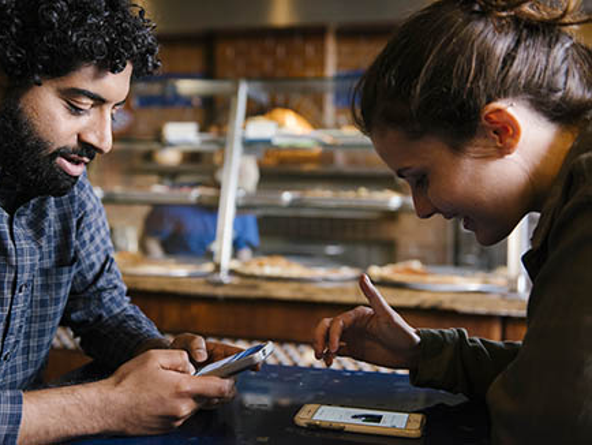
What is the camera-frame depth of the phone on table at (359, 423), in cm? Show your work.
Edges: (295, 414), (423, 426)
Physical size across the view ≈ 23.0 cm
Size in pixels = √((423 - 295)² + (426 - 414)²) = 129 px
Focal length ≈ 620 px
Distance from the camera = focal length × physical size / size in pixels = 620 × 23.0 / 129 = 110.5 cm
